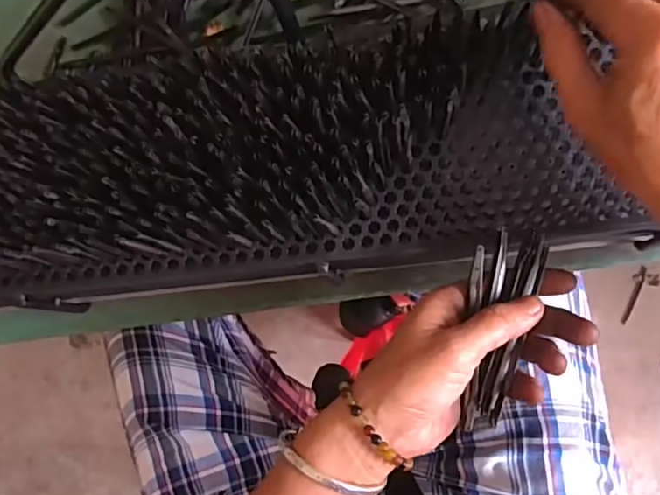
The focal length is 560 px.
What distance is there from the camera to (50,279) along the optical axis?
383mm

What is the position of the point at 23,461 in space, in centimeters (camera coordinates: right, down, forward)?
(-64.4, 45.1, 113.6)

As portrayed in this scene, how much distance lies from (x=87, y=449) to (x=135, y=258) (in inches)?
36.00

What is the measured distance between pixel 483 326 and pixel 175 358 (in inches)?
13.88

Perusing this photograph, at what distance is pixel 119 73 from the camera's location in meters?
0.349

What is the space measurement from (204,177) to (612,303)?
0.874 meters

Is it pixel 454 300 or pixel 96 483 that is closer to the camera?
pixel 454 300

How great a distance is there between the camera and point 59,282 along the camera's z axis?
0.386 metres

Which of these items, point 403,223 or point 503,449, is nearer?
point 403,223

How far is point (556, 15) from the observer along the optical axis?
0.944 feet

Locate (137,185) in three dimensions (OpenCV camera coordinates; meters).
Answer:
(-0.112, -0.035, 0.336)

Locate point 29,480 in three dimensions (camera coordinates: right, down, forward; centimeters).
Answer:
(-63.6, 49.5, 114.0)

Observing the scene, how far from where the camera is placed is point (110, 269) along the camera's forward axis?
0.378 meters

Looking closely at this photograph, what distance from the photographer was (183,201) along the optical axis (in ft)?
1.083

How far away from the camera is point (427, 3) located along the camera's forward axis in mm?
447

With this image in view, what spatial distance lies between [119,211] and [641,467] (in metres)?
0.995

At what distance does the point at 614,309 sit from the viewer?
3.192ft

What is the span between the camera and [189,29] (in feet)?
1.563

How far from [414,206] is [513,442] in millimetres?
217

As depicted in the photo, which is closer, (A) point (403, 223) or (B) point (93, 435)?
(A) point (403, 223)

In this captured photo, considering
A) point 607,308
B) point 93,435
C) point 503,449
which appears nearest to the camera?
point 503,449

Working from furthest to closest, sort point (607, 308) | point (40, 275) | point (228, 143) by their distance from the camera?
point (607, 308), point (40, 275), point (228, 143)

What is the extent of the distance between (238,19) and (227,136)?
19.1 centimetres
